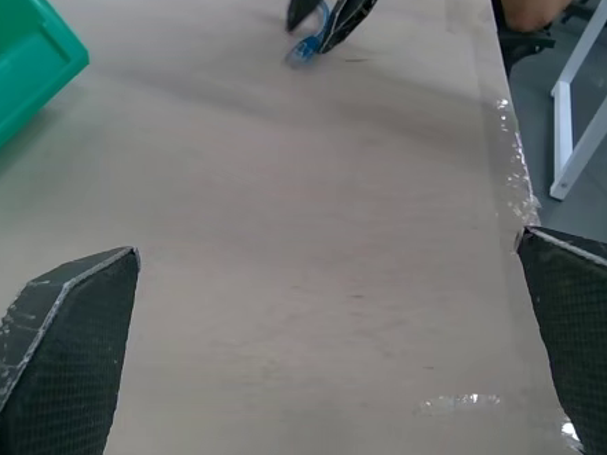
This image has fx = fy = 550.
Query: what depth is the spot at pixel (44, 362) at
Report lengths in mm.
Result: Somewhere near 63 mm.
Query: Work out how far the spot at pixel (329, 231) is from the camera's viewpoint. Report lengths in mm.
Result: 245 mm.
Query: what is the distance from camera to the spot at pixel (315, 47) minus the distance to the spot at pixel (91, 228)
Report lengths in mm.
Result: 141 mm.
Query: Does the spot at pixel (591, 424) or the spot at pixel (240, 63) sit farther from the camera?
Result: The spot at pixel (240, 63), by depth.
